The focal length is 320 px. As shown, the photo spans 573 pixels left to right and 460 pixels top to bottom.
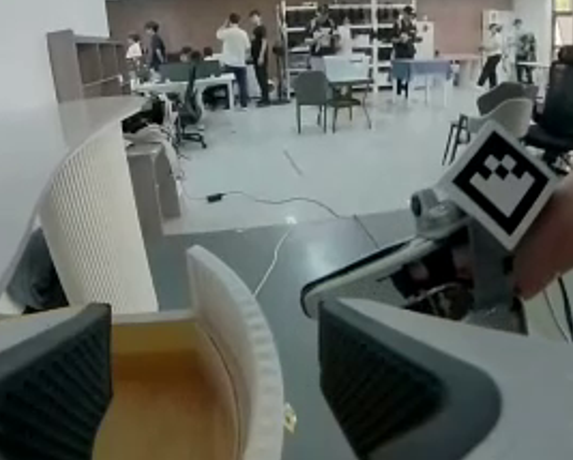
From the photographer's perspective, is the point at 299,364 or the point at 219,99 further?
the point at 219,99

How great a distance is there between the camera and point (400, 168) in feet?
10.22

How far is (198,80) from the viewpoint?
3.94 meters

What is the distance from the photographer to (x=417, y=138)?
3918mm

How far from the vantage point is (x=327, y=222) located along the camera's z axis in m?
1.73

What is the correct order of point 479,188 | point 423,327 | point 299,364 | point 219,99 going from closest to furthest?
1. point 423,327
2. point 479,188
3. point 299,364
4. point 219,99

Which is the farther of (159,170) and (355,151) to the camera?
(355,151)

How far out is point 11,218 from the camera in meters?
0.22

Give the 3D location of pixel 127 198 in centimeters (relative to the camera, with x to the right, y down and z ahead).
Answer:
(-46.5, -7.9, 87.9)

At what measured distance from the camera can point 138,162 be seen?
1426 mm

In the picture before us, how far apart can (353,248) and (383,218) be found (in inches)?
13.30

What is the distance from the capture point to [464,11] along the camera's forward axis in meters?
4.89

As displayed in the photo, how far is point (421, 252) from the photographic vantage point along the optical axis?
22.2 cm

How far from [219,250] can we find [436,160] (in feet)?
8.93

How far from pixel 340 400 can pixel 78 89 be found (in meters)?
1.61

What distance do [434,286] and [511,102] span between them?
7.673ft

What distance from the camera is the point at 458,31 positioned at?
198.23 inches

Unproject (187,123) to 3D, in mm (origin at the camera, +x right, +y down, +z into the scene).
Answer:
(-1286, -1380, 3941)

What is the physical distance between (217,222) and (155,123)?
91.9 centimetres

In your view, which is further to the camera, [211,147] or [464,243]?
[211,147]

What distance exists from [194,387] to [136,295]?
0.72 meters

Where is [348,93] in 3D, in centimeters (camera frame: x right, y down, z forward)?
(90.0, -181.7, 417.0)

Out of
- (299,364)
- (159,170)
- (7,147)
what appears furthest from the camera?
(159,170)
